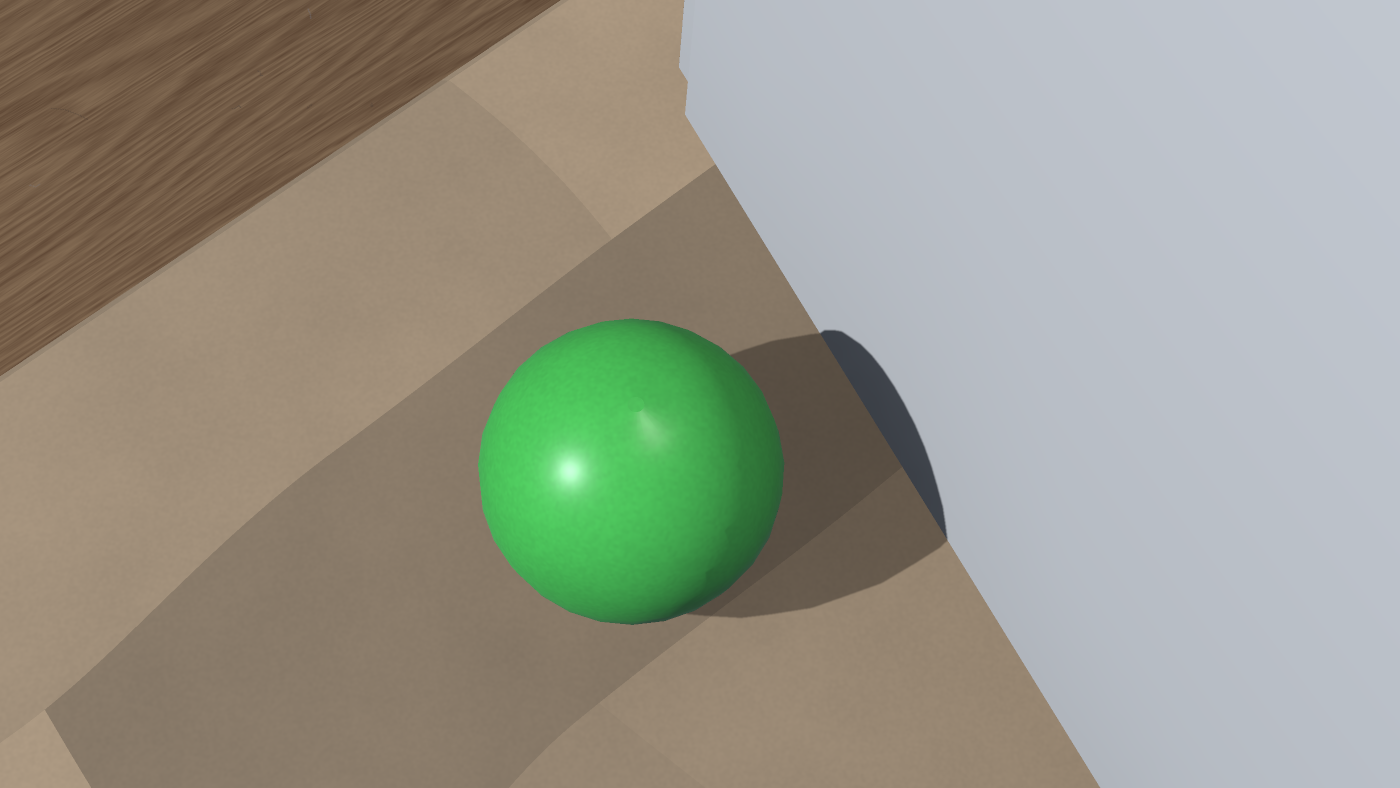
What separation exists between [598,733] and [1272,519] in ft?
0.372

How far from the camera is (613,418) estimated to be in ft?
0.881

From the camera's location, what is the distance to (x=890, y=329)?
0.295 metres

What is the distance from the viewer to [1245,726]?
242mm

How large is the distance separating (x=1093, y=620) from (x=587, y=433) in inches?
2.80

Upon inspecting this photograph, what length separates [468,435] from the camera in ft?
1.027

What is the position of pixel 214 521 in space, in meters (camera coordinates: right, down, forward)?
(-0.072, 0.019, 0.304)

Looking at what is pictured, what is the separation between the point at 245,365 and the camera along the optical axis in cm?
31.6

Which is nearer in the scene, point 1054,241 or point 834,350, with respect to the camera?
point 1054,241

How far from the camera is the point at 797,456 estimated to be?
315 mm

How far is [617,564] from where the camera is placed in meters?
0.271

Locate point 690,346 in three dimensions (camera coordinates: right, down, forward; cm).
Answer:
(-0.1, -0.6, 27.9)

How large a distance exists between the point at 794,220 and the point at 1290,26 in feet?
0.463

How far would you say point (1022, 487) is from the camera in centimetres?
27.4

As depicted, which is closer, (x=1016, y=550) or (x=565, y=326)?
(x=1016, y=550)

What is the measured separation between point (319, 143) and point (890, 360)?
0.821 meters

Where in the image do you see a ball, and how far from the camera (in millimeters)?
(631, 471), 267 millimeters

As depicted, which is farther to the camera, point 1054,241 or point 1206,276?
point 1054,241
